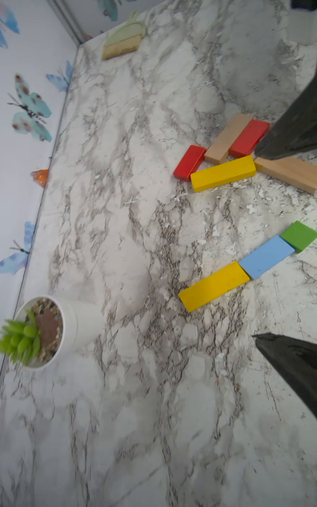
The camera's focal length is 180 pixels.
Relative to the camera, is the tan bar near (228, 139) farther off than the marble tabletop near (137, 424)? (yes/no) yes
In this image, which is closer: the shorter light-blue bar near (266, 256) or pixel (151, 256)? Going with the shorter light-blue bar near (266, 256).
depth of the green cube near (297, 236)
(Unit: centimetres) Somewhere near 22.6 cm.
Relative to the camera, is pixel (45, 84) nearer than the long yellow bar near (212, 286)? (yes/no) no
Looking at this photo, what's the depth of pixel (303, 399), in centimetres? Depth: 6.3 cm.
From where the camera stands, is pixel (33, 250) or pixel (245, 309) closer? That's pixel (245, 309).
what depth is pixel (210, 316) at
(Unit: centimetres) It's roughly 25.1 cm from the lens.
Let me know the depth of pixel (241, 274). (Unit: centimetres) It's 23.7 cm away.
